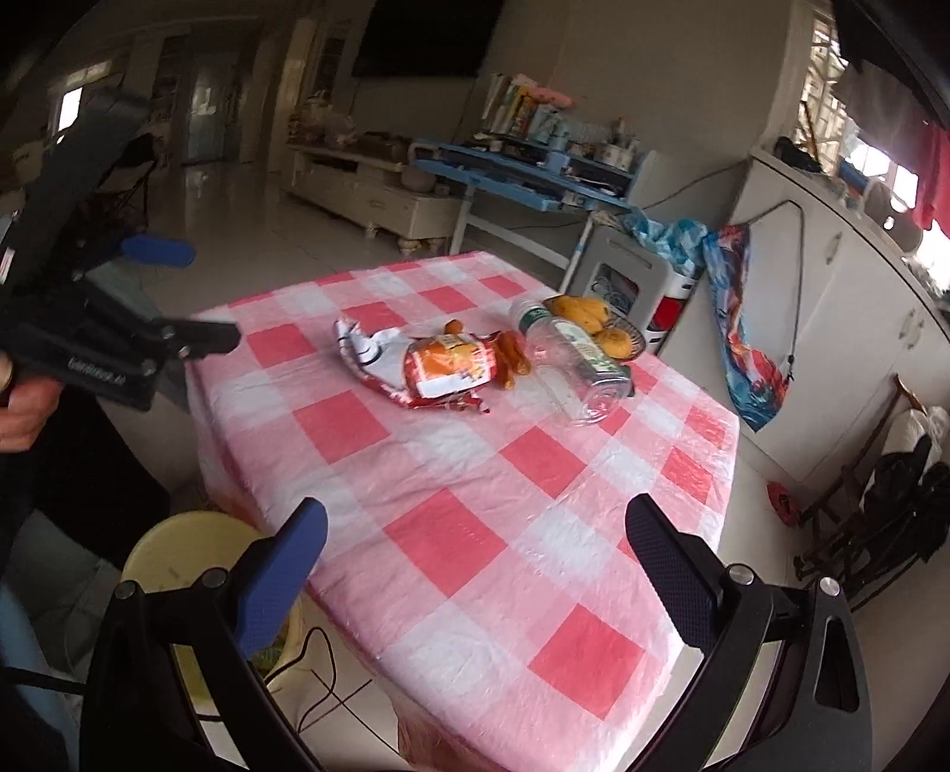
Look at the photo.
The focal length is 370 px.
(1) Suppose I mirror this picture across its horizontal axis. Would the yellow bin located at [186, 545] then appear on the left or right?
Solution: left
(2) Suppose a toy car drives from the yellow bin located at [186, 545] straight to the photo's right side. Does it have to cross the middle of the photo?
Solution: yes
